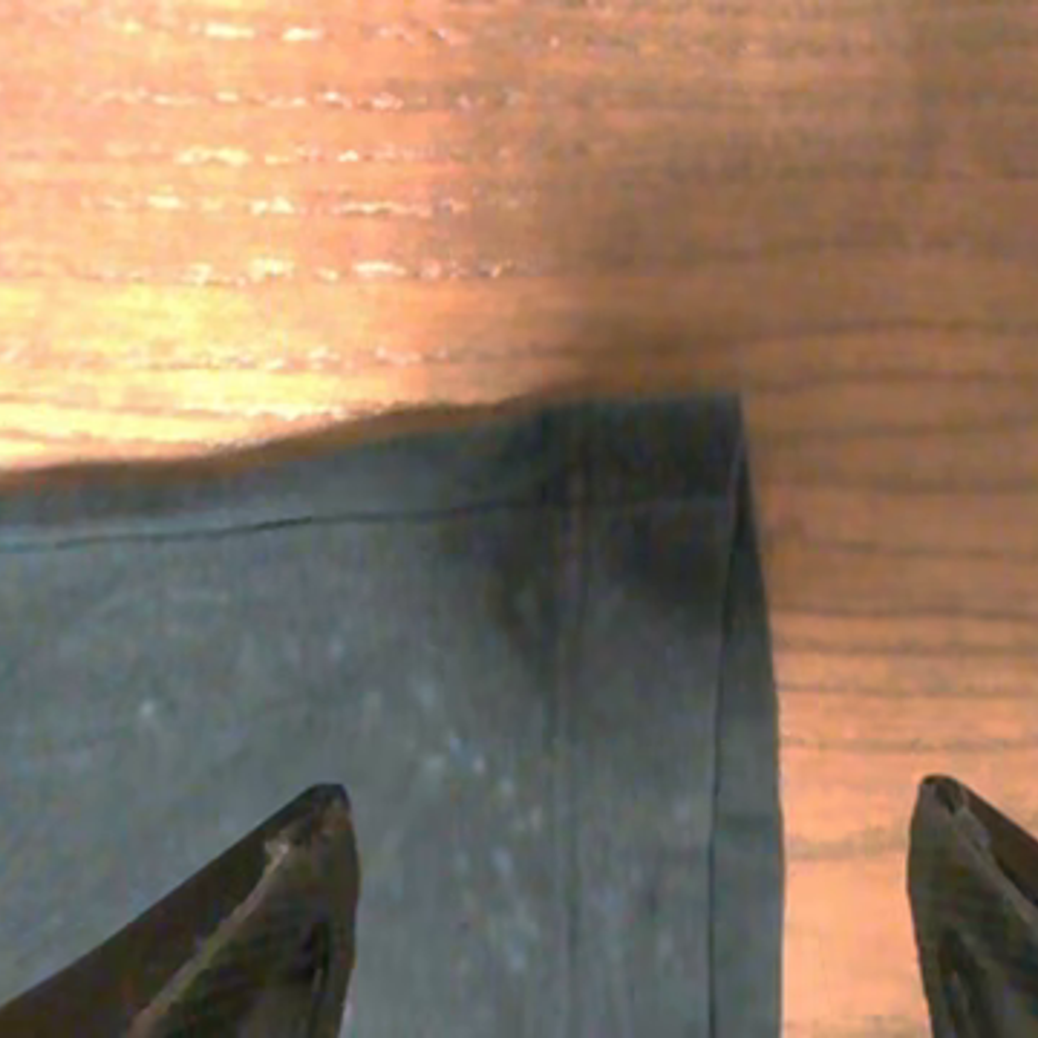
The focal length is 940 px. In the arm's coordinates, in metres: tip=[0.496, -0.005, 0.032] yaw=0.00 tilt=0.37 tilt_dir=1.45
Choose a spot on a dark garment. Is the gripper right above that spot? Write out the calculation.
Dark garment: at (47, 676)
Where the gripper would land: (613, 740)
Offset right in the picture: about -0.080 m
Offset up in the picture: about 0.009 m
Picture right, in the arm's axes = (cos(yaw), sin(yaw)) = (cos(0.00), sin(0.00)) = (1.000, 0.000)
Picture up, in the arm's axes = (-sin(yaw), cos(yaw)) = (0.000, 1.000)
Move = offset right * picture right + offset up * picture up = -0.080 * (1.000, 0.000) + 0.009 * (0.000, 1.000) = (-0.080, 0.009) m
Target = tip + move = (0.496, -0.005) + (-0.080, 0.009) = (0.416, 0.004) m
Length of the move = sqrt((-0.080)^2 + 0.009^2) = 0.081 m
Lined up (within 0.02 m)? 0.081 >= 0.02, so no
